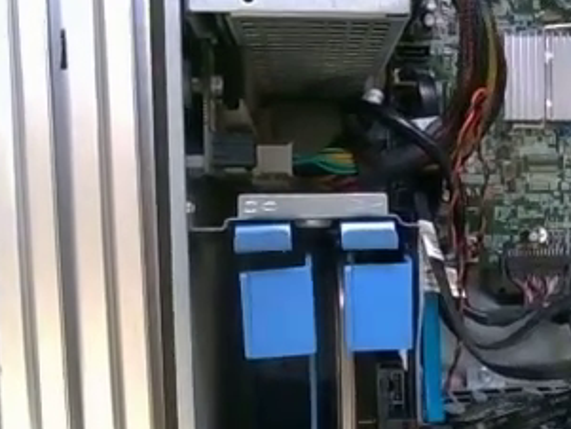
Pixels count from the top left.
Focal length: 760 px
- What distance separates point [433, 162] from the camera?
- It's roughly 0.308 m from the lens.
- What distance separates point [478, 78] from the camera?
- It's roughly 0.289 m from the lens.
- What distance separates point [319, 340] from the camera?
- It's roughly 0.244 m from the lens.
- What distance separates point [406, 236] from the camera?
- It's roughly 0.224 m from the lens.
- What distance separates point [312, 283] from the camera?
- It's roughly 0.231 m from the lens.
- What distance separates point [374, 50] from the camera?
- It's roughly 0.258 m from the lens.
